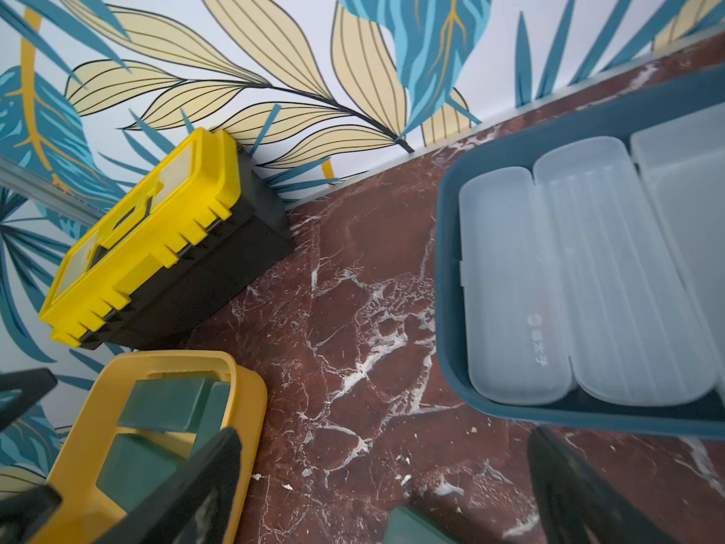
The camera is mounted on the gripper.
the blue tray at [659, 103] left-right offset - Right 9.3 in.
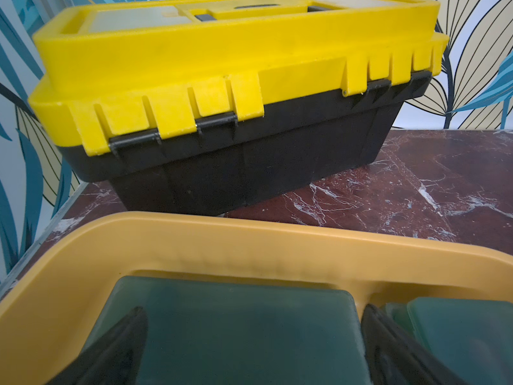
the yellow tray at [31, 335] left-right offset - Left 5.6 in.
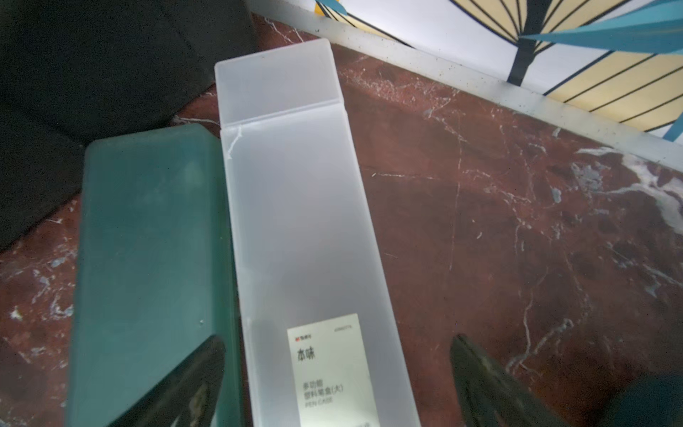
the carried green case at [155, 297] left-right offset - Left 3.4 in.
